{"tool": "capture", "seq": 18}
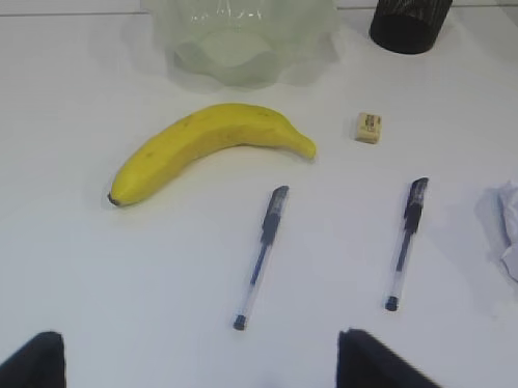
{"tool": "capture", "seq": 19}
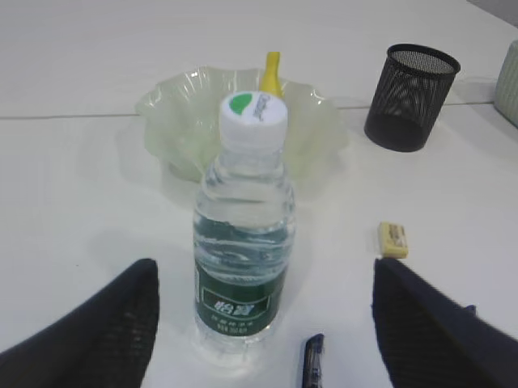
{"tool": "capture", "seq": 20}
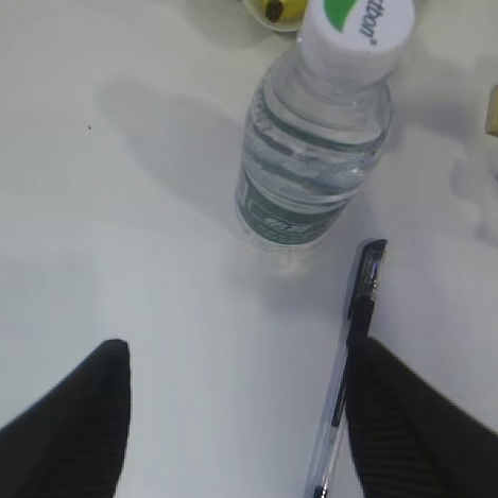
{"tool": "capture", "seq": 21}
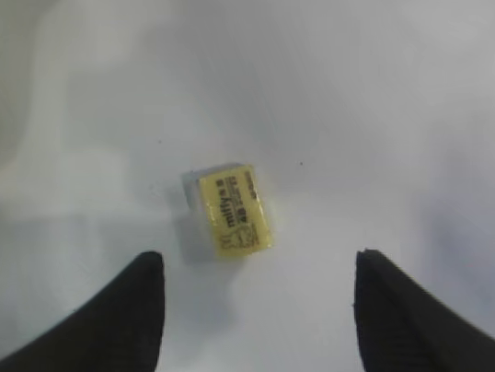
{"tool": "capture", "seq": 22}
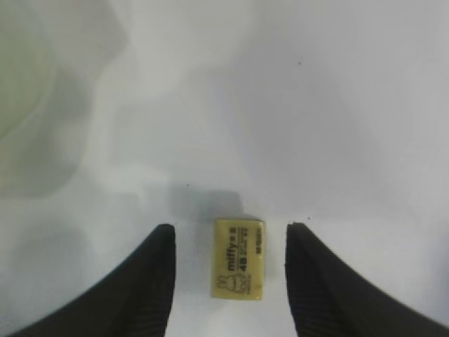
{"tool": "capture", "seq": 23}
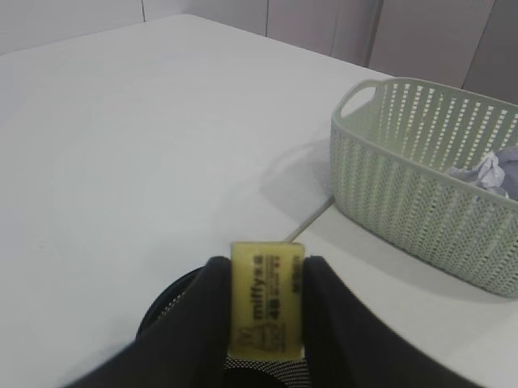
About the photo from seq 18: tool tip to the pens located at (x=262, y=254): 30.5 cm
